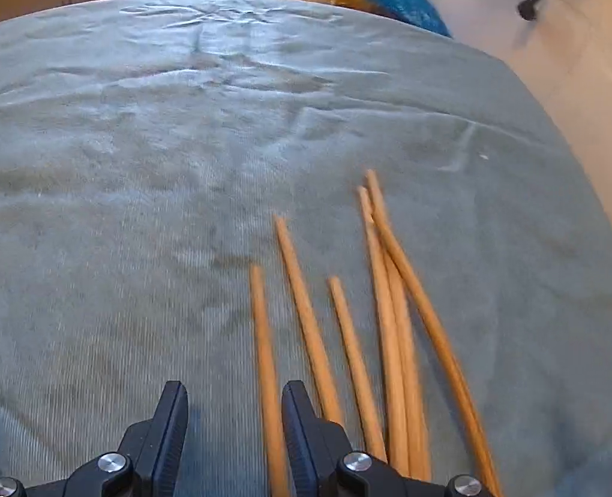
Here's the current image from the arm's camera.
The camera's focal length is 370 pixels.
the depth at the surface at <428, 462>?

The surface at <428, 462> sits about 137 mm away.

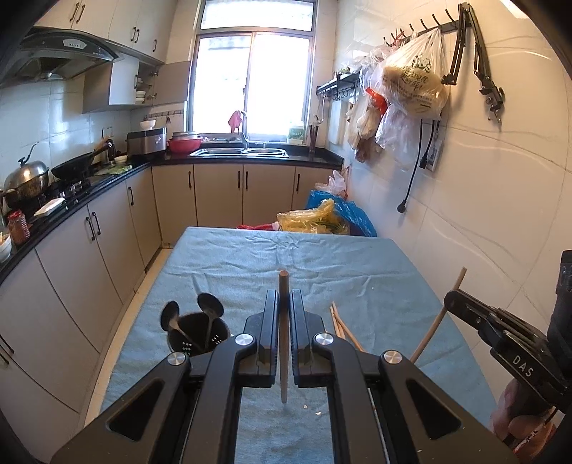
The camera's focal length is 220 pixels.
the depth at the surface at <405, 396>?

The surface at <405, 396> sits about 45 mm away.

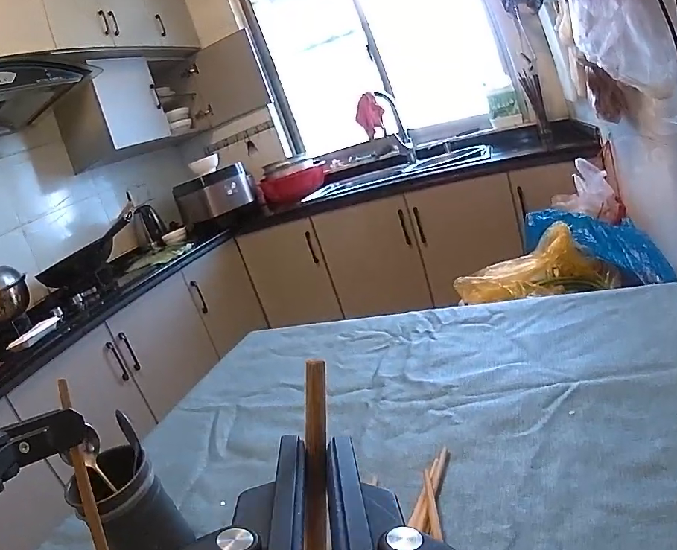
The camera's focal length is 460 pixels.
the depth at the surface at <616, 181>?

The surface at <616, 181> sits about 1142 mm away.

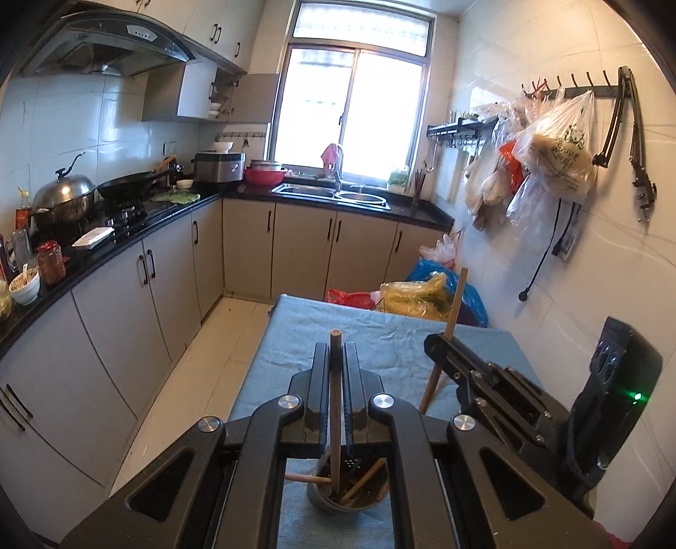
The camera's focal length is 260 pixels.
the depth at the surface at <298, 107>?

The surface at <298, 107> sits about 1740 mm away.

